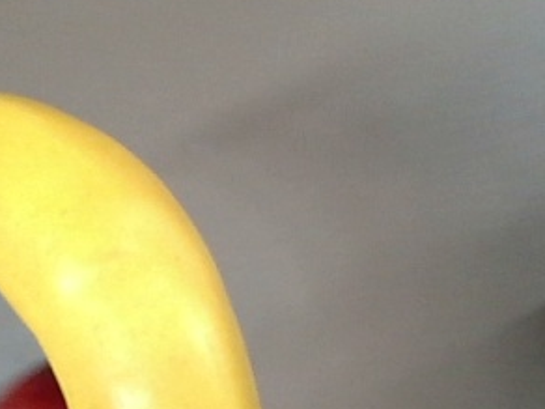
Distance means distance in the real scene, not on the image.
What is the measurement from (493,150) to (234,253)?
133 millimetres

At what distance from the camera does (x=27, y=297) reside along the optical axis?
5.06 inches

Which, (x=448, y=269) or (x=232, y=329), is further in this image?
(x=448, y=269)

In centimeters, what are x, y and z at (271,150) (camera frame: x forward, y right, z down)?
(35.7, -0.1, -2.5)

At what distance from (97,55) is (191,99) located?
52mm

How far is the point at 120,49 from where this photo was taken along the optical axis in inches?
14.22

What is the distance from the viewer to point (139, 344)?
12.3 cm

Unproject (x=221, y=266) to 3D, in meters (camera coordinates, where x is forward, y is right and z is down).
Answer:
(0.355, -0.026, 0.031)

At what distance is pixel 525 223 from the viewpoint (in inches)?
13.82

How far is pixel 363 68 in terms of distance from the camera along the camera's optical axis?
0.357 m

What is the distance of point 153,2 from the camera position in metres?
0.361

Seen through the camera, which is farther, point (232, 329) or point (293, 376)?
point (293, 376)

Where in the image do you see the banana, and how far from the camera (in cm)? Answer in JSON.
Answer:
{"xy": [99, 327], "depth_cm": 12.3}

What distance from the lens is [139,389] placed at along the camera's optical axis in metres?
0.122

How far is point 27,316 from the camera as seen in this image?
13.1 cm

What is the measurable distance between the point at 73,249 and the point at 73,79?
25.4 centimetres

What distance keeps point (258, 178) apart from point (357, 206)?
5.0 centimetres
